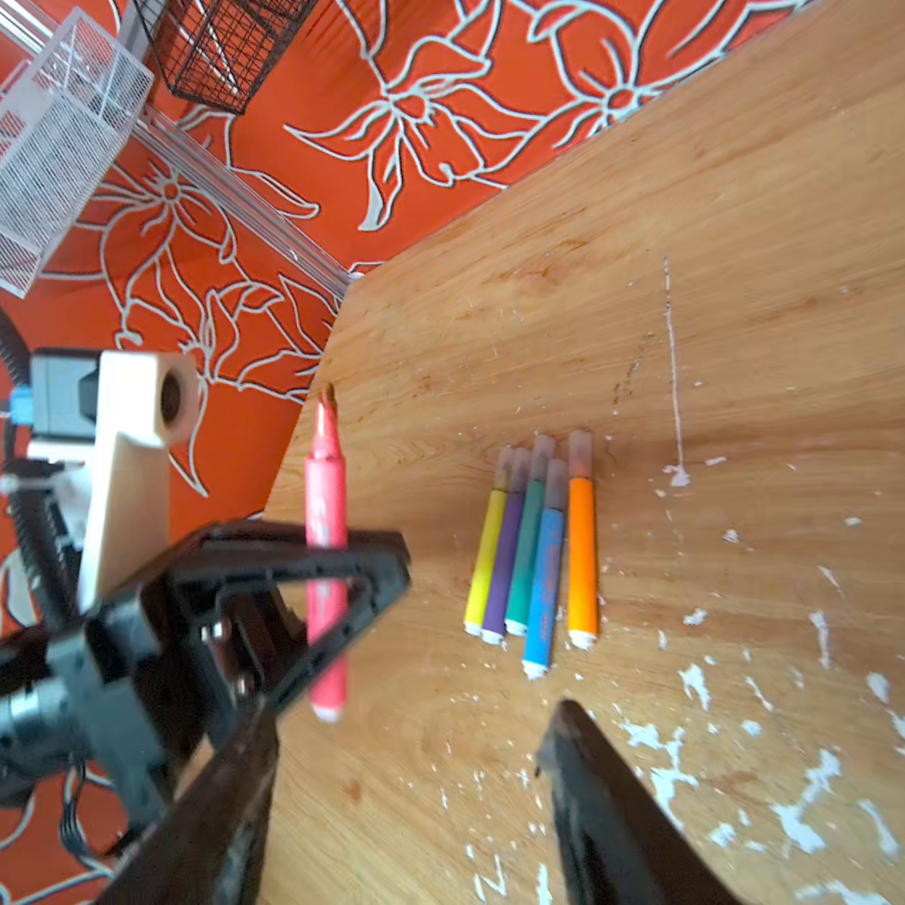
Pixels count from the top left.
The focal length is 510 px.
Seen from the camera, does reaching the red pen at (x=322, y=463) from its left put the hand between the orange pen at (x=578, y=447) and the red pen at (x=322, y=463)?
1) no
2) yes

1) no

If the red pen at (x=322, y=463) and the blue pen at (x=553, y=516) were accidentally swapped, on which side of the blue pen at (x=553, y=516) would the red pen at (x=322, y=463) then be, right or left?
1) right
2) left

1) right

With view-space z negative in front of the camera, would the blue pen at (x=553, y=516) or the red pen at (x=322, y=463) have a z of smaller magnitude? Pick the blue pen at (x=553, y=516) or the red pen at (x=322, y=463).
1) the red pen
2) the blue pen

1) the red pen

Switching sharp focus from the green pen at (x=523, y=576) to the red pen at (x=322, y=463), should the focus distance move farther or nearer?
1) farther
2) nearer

2) nearer

